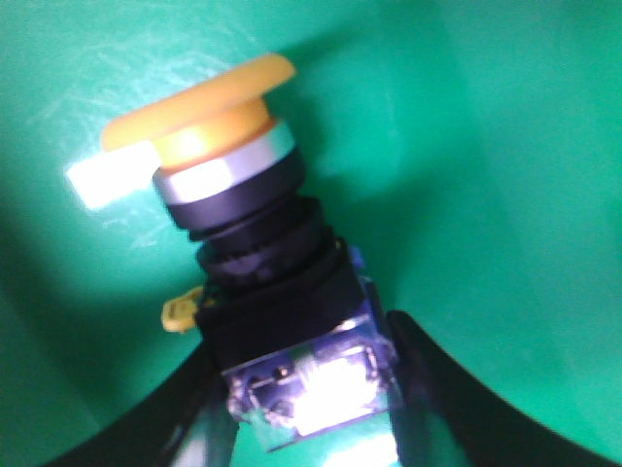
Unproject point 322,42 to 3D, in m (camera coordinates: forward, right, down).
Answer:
(0.113, 0.003, -0.042)

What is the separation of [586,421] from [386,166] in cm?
9.9

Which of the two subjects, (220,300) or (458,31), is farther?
(458,31)

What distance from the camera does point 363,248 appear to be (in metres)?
0.13

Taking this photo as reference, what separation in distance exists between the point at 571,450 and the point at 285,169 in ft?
0.20

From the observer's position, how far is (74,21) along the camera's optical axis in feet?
0.36

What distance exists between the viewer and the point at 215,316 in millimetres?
90

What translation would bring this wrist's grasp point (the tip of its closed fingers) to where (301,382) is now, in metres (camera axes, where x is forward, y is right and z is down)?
(-0.019, -0.004, 0.001)

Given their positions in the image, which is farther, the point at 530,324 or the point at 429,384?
the point at 530,324

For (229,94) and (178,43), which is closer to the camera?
(229,94)

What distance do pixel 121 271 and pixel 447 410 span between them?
0.293 ft

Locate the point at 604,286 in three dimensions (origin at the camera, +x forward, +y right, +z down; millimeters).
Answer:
(132, 81, 18)

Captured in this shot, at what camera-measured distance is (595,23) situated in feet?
0.37

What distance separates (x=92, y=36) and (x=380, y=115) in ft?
0.23

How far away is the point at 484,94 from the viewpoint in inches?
4.63

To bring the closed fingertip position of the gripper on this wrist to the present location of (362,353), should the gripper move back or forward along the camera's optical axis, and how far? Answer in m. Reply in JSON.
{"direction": "back", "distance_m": 0.021}

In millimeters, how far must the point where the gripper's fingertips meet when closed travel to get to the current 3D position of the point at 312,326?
29

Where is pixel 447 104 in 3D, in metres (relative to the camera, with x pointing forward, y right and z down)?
(0.118, 0.034, -0.029)

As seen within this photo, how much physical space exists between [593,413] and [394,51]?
0.394 feet

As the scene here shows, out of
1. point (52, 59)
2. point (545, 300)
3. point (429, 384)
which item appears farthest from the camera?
point (545, 300)

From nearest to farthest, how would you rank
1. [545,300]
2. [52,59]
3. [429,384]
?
[429,384], [52,59], [545,300]

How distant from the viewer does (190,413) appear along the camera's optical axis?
75 mm

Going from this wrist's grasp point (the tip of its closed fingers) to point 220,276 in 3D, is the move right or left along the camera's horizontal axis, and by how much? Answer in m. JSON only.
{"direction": "left", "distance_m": 0.020}

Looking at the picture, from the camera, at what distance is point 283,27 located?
0.11 metres

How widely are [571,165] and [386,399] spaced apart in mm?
83

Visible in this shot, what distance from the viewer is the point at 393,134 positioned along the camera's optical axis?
120 millimetres

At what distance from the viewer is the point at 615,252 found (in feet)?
0.42
